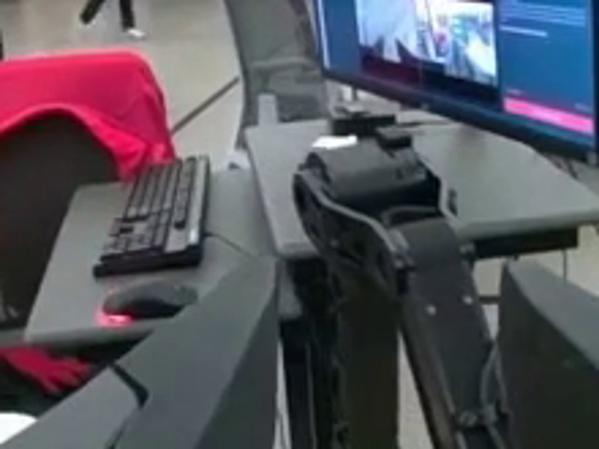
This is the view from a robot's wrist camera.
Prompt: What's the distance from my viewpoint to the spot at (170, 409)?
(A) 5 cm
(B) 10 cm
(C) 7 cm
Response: (C)

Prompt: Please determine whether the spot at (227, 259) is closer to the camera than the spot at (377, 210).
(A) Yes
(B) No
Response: (B)

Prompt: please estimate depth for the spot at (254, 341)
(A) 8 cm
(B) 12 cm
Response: (A)

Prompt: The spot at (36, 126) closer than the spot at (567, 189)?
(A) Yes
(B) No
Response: (B)

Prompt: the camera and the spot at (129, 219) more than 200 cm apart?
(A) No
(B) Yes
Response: (A)

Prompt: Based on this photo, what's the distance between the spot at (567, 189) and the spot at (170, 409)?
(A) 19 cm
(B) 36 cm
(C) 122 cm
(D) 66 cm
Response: (C)

